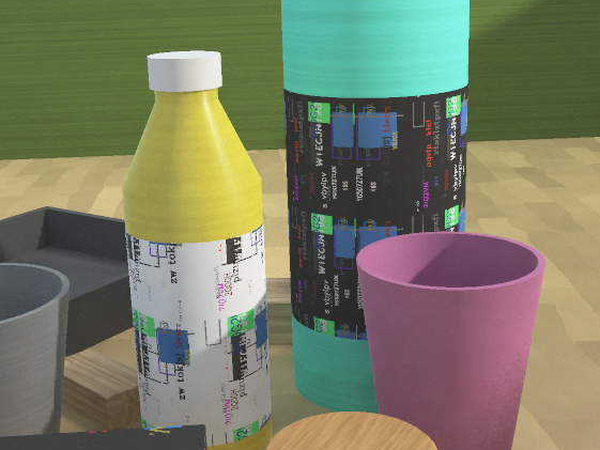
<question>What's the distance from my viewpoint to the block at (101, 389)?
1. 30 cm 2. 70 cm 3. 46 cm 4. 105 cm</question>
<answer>3</answer>
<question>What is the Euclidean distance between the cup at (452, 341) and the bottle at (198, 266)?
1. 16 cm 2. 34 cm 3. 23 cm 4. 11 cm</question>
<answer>4</answer>
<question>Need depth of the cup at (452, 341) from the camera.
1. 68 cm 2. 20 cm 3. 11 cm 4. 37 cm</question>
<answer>4</answer>
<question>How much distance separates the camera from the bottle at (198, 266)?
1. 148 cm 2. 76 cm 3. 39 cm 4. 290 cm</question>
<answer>3</answer>
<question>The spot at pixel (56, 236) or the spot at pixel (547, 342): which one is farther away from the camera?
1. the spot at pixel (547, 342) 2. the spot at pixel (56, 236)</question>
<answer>2</answer>
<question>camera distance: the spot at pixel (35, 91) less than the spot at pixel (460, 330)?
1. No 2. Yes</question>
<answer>1</answer>
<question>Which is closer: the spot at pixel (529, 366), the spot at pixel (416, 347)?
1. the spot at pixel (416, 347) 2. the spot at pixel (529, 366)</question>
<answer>1</answer>
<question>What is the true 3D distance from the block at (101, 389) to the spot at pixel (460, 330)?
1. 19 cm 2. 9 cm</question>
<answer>1</answer>
